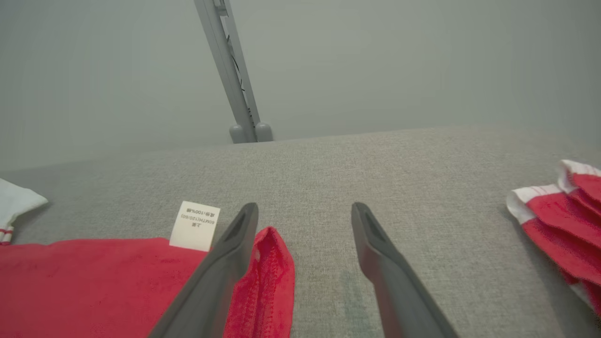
**Question:** Set the gripper width for the label at column 195, row 224: how wide is it?
**Answer:** approximately 1.0 inches

**Question:** what is distance between the label at column 195, row 224 and the garment at column 88, row 288
**Answer:** approximately 3.0 inches

